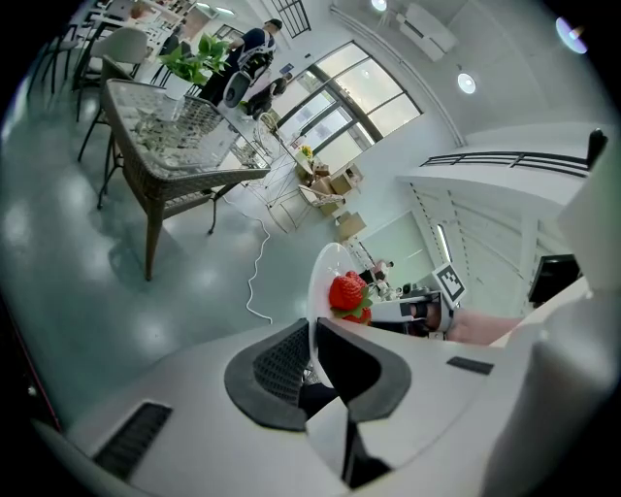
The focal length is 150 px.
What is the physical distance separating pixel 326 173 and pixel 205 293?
4083 mm

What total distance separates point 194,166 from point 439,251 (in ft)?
21.410

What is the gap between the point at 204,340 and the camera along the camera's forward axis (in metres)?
0.567

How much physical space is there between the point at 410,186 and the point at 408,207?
0.648m

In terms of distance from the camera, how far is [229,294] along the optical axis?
2.712 ft

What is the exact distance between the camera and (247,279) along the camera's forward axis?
3.280 feet

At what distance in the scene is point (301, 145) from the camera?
1.405 m

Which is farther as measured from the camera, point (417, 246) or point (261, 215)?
point (417, 246)

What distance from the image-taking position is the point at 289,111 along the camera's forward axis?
3615 mm

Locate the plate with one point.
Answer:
(317, 282)

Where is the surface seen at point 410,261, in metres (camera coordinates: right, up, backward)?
(3.644, -0.536, -4.859)

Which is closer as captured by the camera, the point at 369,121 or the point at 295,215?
the point at 295,215

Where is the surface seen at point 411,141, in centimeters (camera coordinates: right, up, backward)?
(289.5, 310.8, -325.0)

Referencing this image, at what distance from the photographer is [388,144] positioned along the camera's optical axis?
3474 mm

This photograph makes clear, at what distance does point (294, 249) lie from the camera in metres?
1.713

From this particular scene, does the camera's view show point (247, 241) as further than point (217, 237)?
Yes

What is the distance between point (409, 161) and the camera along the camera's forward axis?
11.530 feet

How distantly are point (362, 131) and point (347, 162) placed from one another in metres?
1.121
